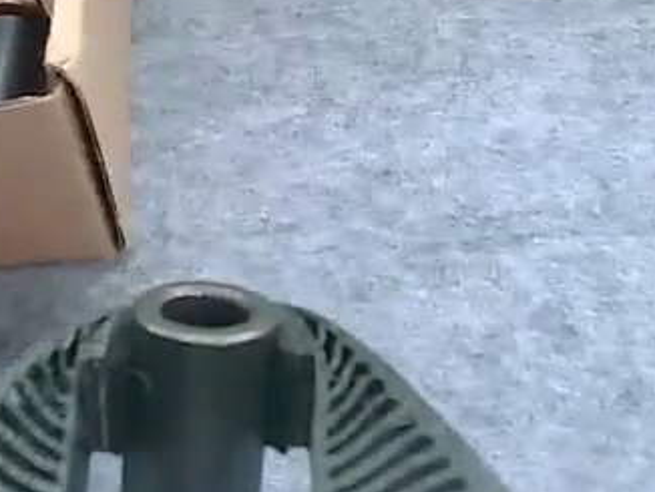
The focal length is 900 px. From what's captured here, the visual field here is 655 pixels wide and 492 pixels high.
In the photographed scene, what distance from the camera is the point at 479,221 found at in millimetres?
219

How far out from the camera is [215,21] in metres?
0.249

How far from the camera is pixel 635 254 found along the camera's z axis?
21.5 cm

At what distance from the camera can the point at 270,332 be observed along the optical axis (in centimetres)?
11.4

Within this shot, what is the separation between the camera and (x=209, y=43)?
24.5 centimetres

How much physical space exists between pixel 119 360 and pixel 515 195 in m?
0.133

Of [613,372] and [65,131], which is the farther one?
[613,372]

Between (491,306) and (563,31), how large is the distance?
3.59 inches

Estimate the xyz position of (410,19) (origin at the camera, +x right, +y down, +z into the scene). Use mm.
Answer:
(24, -64, 252)

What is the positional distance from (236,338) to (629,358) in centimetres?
11.9

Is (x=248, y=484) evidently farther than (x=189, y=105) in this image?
No

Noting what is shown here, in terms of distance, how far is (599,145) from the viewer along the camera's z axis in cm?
23.1

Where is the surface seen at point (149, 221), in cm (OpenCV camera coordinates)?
(-4.3, -0.6, 21.6)

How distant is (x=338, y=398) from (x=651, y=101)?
0.546 ft

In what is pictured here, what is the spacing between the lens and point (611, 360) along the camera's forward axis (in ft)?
0.661

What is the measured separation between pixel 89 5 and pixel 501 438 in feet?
0.398

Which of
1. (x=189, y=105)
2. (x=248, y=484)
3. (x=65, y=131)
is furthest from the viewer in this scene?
(x=189, y=105)

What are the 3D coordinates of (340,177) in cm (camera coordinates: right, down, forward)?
(0.3, -1.7, 22.3)

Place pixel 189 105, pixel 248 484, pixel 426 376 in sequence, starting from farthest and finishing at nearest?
pixel 189 105 > pixel 426 376 > pixel 248 484

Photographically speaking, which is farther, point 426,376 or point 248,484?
point 426,376

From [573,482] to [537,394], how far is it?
1.9cm

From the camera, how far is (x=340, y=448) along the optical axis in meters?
0.100

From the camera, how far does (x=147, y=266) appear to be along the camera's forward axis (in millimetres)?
210
